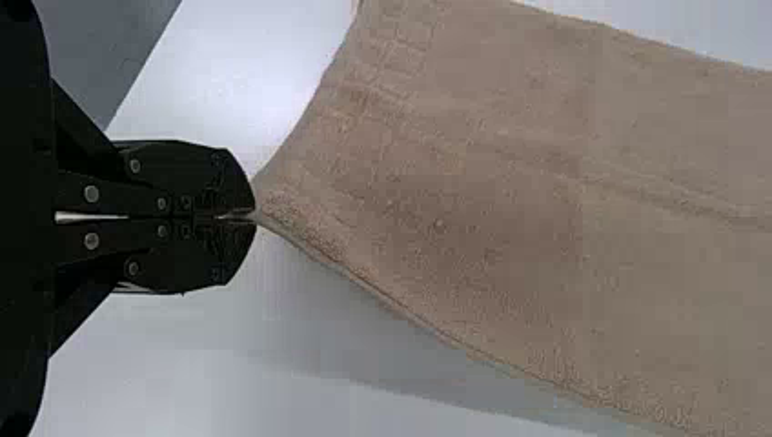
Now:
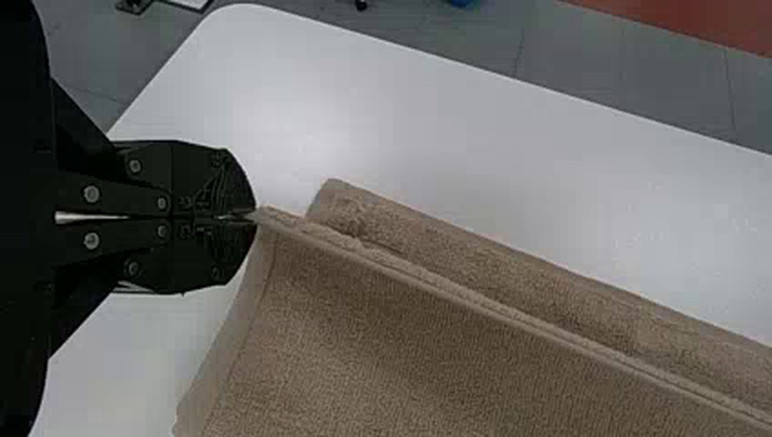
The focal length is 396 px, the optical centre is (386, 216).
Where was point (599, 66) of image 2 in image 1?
out of view
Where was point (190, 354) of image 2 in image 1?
[316, 65]
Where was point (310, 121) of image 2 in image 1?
out of view
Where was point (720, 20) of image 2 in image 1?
out of view
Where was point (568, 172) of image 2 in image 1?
out of view
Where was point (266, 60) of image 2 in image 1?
out of view
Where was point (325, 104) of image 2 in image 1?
out of view
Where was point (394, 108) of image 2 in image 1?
out of view
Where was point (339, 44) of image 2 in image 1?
out of view
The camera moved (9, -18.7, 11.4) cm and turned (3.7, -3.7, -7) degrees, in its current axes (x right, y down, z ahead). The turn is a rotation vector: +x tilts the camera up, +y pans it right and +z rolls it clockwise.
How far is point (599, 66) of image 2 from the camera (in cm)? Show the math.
In image 1: out of view, so can't triangulate
Depth by eye ≈ 155.9 cm
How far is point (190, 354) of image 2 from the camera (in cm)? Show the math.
In image 1: (316, 65)
Lens distortion: small
Without the rotation = (316, 65) rotated by (-3.7, 3.7, 7) degrees = (360, 89)
Disparity in y = 89 − 354 = -265 px
Pixels from centre = 89 − 216 = -127 px
Depth = (focal length × move down − pixels from centre × move ahead) / disparity = (396 × (-18.7) − (-127) × 11.4) / (-265) = (-7405.2 − (-1447.8)) / (-265) = -5957.4 / (-265) = 22.5 cm
